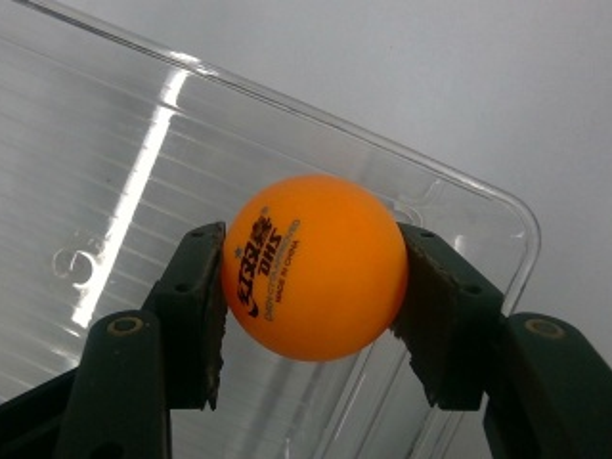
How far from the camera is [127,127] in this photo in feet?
0.555

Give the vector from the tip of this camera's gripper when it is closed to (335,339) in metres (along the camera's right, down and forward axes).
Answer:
(0.005, 0.012, -0.040)

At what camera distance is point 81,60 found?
168mm

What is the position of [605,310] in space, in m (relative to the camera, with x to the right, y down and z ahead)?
(0.122, 0.033, 0.180)

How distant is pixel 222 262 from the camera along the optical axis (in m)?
0.084

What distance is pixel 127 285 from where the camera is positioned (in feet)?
0.573

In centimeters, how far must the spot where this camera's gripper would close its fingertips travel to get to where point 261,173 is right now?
6.8

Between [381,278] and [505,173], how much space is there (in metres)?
0.123

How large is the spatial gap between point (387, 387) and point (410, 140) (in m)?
0.104

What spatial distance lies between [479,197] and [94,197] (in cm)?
16.1

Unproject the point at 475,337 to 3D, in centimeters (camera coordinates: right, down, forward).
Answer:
(2.9, 1.8, 7.3)

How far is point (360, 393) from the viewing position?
0.591 ft

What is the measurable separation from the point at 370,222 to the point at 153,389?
0.156 ft

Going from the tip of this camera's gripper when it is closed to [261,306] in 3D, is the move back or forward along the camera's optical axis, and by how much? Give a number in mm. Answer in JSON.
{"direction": "back", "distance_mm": 41}

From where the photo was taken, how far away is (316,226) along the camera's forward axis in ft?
0.247

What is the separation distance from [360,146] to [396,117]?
19 millimetres

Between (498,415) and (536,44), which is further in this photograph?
(536,44)

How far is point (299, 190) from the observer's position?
0.269ft

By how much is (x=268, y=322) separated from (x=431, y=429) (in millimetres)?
142

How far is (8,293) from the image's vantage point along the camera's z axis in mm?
174

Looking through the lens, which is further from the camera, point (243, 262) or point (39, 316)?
point (39, 316)

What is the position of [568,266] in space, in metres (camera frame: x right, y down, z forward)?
(0.107, 0.015, 0.179)

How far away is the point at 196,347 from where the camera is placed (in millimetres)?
71

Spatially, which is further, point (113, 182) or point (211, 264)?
point (113, 182)

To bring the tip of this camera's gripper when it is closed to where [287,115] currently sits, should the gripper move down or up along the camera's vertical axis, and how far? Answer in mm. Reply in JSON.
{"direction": "up", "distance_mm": 55}
